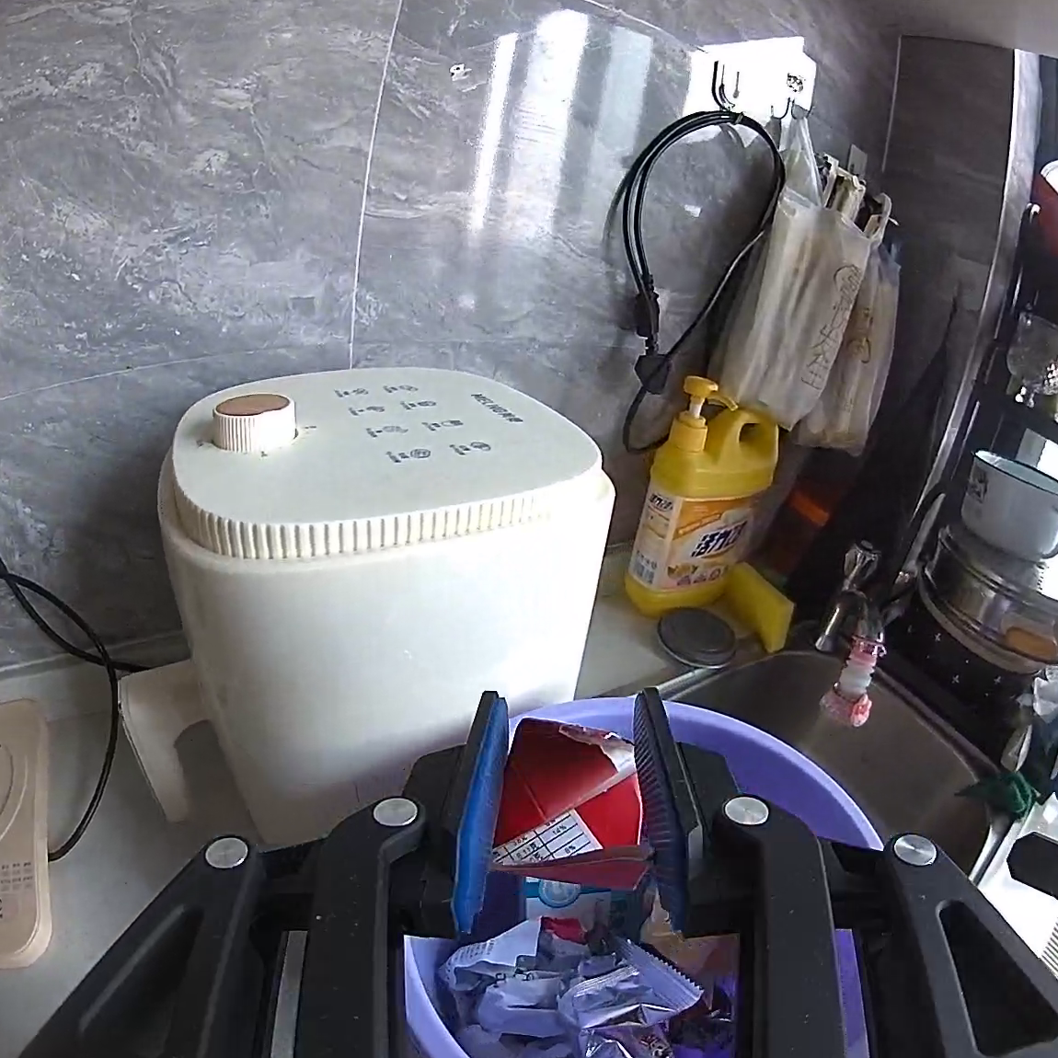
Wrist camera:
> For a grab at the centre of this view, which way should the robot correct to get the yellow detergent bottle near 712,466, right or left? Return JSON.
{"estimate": "right"}
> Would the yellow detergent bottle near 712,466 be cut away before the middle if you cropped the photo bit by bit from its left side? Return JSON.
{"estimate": "no"}
